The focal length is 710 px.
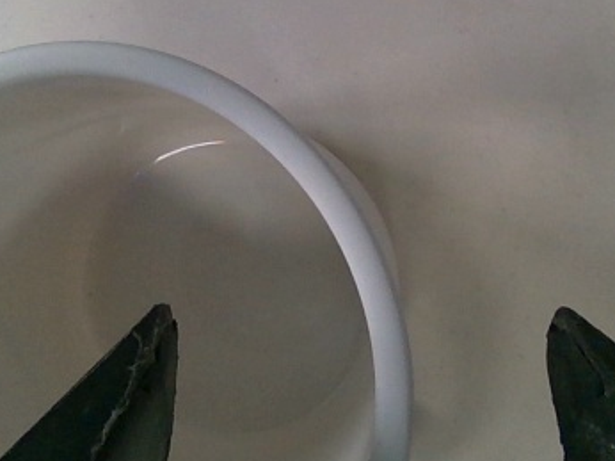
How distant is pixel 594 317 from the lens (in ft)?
0.56

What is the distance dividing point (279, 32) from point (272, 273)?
0.06 metres

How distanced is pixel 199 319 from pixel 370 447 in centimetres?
9.4

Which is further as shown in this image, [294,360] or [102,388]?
[294,360]

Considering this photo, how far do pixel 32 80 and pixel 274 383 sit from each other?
106 millimetres

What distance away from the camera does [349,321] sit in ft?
0.58

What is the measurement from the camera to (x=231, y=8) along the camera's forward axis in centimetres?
18.0

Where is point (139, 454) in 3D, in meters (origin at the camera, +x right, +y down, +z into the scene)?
(-0.020, 0.027, 0.087)

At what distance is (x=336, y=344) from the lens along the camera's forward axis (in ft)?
0.59

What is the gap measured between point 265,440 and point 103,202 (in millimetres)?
73

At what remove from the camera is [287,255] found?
0.590 ft

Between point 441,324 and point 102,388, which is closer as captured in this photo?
point 102,388

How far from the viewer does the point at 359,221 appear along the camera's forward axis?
90mm

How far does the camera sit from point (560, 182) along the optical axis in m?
0.17

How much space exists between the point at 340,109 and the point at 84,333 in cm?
8.7

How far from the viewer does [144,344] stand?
89 millimetres

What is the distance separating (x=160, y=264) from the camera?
185 millimetres

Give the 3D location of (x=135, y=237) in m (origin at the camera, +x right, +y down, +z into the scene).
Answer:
(-0.045, 0.002, 0.185)

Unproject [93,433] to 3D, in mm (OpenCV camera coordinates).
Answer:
(-22, 21, 74)

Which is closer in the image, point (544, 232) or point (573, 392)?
point (573, 392)

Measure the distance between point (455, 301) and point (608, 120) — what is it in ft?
0.19
